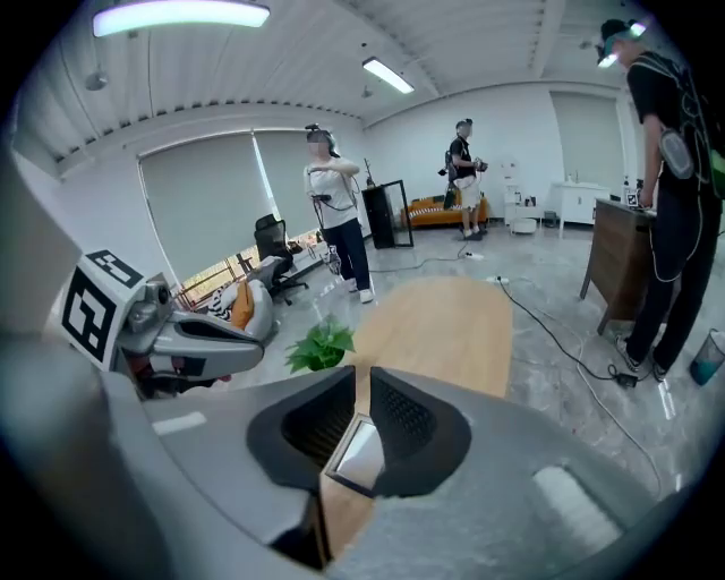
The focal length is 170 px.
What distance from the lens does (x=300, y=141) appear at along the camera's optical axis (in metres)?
2.517

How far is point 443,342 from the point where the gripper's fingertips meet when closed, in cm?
44.8

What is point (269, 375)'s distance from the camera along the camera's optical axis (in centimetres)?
110.3

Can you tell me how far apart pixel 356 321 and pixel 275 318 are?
1.007 m

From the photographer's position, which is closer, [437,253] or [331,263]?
[331,263]

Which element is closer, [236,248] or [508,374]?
[508,374]

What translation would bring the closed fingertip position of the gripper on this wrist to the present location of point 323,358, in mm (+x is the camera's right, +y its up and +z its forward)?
(-90, -126, 278)

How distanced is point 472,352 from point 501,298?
29.4 cm

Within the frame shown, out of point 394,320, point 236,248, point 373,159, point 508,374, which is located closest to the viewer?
point 508,374

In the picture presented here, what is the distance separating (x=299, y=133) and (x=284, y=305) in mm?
3121

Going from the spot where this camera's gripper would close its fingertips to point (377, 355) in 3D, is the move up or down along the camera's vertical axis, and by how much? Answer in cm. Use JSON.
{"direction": "down", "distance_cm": 16.3}

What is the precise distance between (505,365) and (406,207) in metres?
2.444

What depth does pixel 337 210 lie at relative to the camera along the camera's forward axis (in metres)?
1.434

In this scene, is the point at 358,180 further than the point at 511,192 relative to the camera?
Yes

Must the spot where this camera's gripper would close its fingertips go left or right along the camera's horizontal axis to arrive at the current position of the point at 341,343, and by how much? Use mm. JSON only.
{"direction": "left", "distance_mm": 45}

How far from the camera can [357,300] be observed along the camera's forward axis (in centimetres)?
169.8

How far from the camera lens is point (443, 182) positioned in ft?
10.392

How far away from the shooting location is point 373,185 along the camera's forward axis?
3.075 m

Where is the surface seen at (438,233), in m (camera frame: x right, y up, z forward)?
(1.392, 0.933, 2.949)

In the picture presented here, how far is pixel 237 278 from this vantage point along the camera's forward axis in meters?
2.215

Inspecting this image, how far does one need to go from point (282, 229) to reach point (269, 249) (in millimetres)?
372

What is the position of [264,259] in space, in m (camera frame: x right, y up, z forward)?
(-1.362, 0.331, 2.133)

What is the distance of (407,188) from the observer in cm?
370.1

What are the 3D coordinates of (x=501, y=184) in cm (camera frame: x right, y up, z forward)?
(262.2, 191.3, 245.1)

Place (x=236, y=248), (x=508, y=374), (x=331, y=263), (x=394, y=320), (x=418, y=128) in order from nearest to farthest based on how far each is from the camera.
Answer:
1. (x=508, y=374)
2. (x=394, y=320)
3. (x=331, y=263)
4. (x=236, y=248)
5. (x=418, y=128)

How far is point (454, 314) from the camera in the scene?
550mm

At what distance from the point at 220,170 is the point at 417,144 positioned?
12.289 feet
